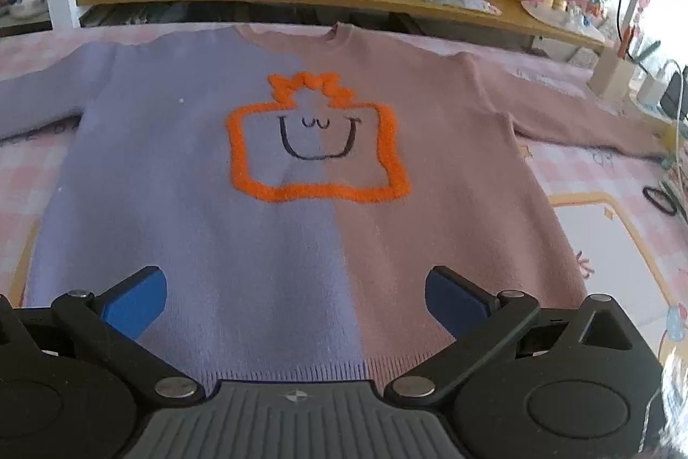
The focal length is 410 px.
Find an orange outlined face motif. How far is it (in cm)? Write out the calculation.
Pixel: (341, 128)
Edge pixels: (229, 136), (395, 138)
Size in the image = √((395 − 229)² + (138 − 136)²) = 166 px
Actual size ≈ 13.7 cm
Depth = focal length × actual size ÷ size in the image = 410 × 13.7 ÷ 166 = 33.8 cm
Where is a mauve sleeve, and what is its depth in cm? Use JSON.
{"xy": [13, 106], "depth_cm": 34.8}
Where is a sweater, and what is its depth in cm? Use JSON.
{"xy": [296, 182], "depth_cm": 28.6}
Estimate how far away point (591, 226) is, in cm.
28.2
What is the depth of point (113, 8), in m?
0.562
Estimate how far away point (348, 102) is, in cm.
36.8
